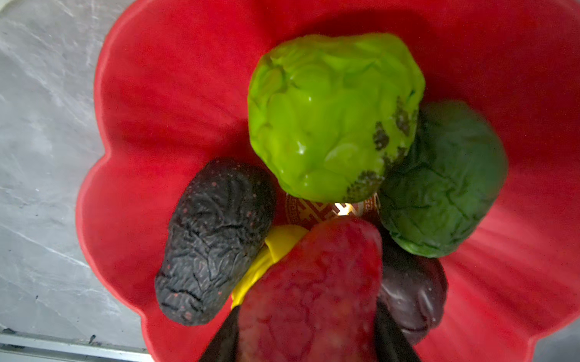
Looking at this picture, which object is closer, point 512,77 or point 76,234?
point 512,77

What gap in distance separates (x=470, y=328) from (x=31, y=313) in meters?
0.338

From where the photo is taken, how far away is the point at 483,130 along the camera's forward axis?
0.104m

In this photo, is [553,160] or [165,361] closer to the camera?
[553,160]

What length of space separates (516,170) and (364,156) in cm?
10.1

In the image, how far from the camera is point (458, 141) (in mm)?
102

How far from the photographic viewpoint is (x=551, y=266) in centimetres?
12.8

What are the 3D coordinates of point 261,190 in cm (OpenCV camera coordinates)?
(-1.3, 0.4, 13.1)

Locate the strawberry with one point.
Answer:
(313,266)

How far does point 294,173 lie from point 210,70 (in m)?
0.072

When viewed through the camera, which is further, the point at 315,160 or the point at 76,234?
the point at 76,234

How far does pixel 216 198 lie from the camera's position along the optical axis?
123mm

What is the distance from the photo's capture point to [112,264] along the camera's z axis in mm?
147

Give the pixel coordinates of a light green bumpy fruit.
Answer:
(330, 115)

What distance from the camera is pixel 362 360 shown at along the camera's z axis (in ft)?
0.234

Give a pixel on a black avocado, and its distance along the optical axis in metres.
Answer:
(215,251), 0.126 metres

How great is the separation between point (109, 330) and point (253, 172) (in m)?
0.206

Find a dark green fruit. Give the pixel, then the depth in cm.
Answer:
[443, 178], 10.5 cm

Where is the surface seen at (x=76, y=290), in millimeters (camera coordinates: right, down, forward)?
(-171, 82, 222)

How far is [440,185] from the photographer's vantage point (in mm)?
106

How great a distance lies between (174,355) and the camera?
0.550 feet
